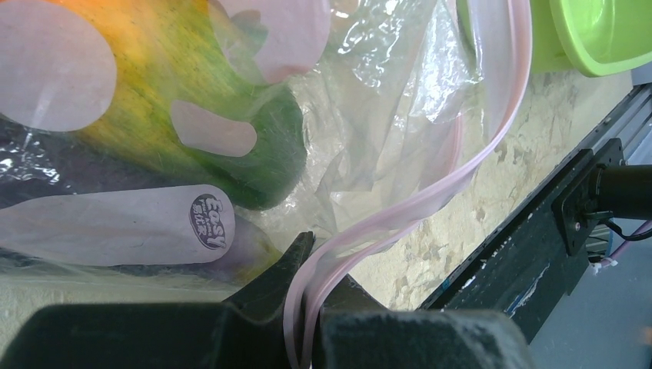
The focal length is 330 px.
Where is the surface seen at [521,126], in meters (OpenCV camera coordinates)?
(0.188, -0.058, 0.324)

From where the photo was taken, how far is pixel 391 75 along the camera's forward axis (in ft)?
0.71

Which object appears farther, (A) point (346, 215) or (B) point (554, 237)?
(B) point (554, 237)

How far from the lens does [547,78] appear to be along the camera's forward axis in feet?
1.16

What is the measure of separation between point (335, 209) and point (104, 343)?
170mm

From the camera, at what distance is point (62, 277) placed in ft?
0.42

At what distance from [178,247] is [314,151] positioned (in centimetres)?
9.5

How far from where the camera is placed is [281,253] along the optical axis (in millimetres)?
179

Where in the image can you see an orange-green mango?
(184, 100)

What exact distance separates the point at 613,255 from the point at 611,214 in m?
0.10

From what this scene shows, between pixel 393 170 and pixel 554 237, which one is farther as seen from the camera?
pixel 554 237

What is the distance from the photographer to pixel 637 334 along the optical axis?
1.693ft

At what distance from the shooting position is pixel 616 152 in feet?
1.44

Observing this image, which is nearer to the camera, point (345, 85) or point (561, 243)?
point (345, 85)

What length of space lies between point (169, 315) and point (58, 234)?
0.353 ft

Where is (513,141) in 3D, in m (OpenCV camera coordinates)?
(0.174, -0.042, 0.314)

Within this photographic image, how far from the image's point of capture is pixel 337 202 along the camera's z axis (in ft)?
0.66

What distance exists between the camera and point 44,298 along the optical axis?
0.410ft
